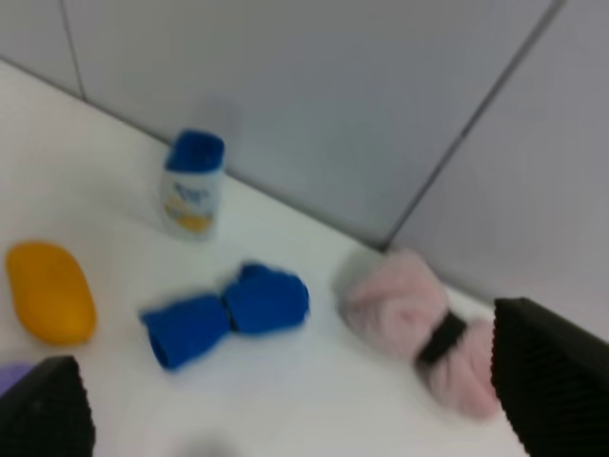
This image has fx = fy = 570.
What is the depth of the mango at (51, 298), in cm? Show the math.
True size ≈ 9.8 cm
Edges: (37, 241), (63, 345)
Apparent size = √((63 - 37)² + (345 - 241)²) = 107 px
Depth = focal length · true size / apparent size = 570 · 9.8 / 107 = 52.2 cm
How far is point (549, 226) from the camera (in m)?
0.510
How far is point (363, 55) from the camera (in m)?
0.445
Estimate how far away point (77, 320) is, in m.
0.485
